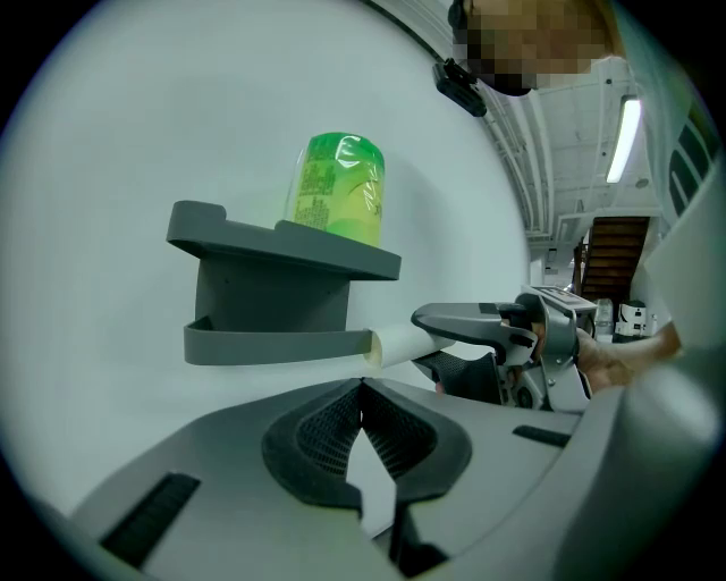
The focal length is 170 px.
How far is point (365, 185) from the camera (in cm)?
12.0
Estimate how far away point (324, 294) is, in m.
0.205
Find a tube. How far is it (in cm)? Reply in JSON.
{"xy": [399, 340], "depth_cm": 14.4}
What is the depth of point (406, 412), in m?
0.064
